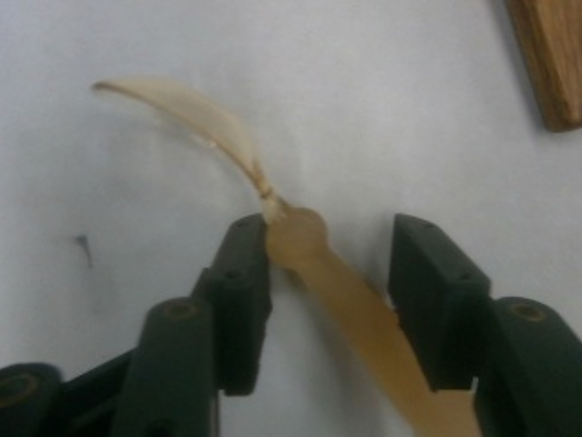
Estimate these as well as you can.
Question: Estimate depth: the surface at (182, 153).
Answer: 10.9 cm

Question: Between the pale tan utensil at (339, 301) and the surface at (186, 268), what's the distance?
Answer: 4.6 cm

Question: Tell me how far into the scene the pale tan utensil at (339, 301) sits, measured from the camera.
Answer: 9.1 cm

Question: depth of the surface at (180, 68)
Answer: 10.7 cm

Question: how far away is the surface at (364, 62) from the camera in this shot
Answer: 10.8 cm

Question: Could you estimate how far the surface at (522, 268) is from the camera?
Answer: 11.2 cm

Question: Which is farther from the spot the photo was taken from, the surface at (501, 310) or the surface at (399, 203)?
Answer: The surface at (399, 203)

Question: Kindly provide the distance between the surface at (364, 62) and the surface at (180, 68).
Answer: 5.0 cm

